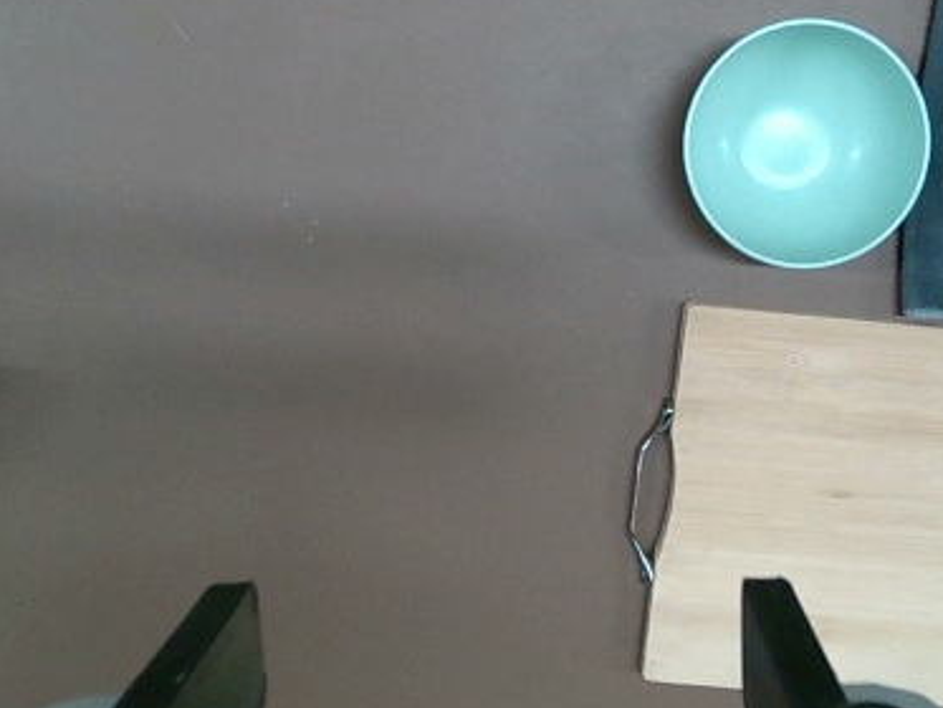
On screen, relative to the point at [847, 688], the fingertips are higher.
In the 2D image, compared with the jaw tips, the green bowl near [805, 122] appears higher.
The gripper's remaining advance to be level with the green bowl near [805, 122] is 41 cm.
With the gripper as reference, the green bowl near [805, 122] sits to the right.
